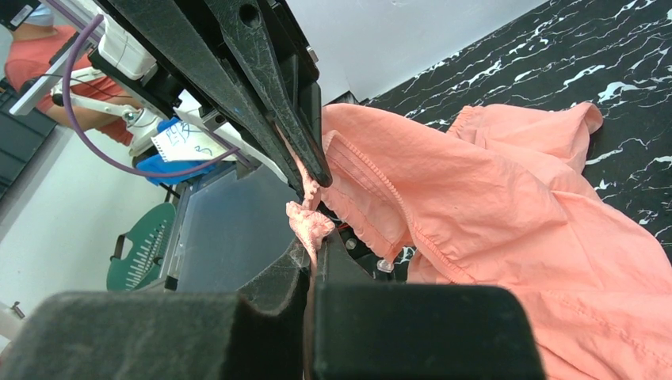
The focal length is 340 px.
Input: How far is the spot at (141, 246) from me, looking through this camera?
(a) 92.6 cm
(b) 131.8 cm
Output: (b) 131.8 cm
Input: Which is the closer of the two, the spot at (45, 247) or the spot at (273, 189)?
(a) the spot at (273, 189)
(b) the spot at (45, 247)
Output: (a) the spot at (273, 189)
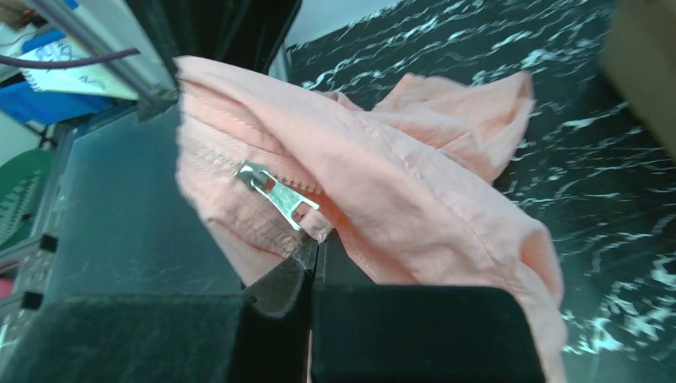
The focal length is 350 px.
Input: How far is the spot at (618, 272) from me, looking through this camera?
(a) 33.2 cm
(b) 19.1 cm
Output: (a) 33.2 cm
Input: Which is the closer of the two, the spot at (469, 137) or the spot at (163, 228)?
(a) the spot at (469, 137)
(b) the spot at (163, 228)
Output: (a) the spot at (469, 137)
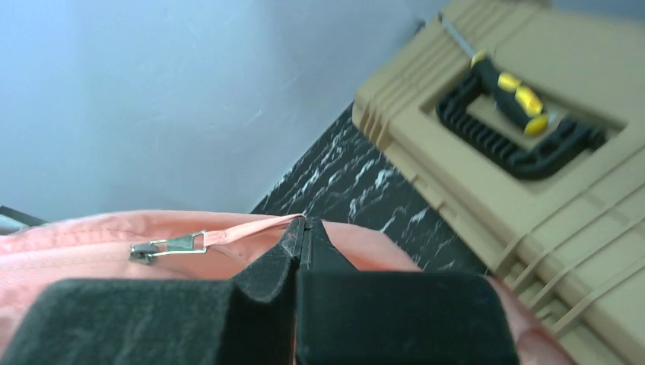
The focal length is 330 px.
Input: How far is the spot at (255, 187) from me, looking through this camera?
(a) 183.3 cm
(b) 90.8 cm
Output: (b) 90.8 cm
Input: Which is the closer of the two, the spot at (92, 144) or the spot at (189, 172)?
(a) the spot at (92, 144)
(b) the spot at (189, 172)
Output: (a) the spot at (92, 144)
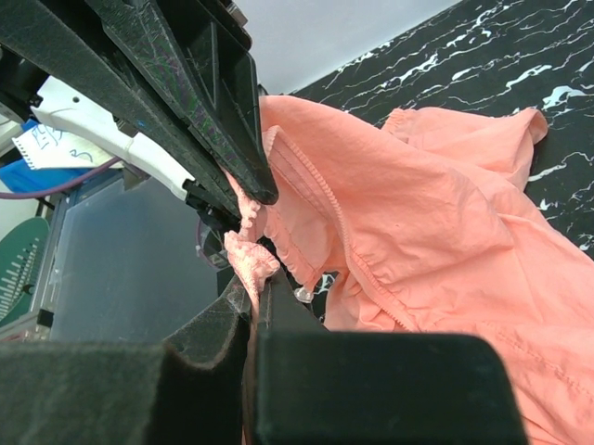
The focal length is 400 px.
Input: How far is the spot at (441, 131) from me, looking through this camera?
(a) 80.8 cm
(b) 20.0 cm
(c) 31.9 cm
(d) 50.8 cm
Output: (d) 50.8 cm
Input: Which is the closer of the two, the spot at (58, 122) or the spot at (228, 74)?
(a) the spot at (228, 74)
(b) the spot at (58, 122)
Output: (a) the spot at (228, 74)
